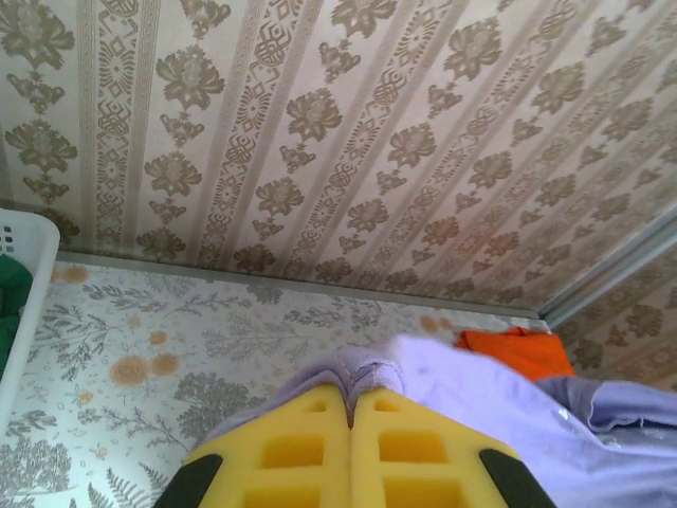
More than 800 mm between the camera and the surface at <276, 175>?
No.
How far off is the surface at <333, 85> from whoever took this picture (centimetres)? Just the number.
47
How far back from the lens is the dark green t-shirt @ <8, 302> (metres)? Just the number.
0.45
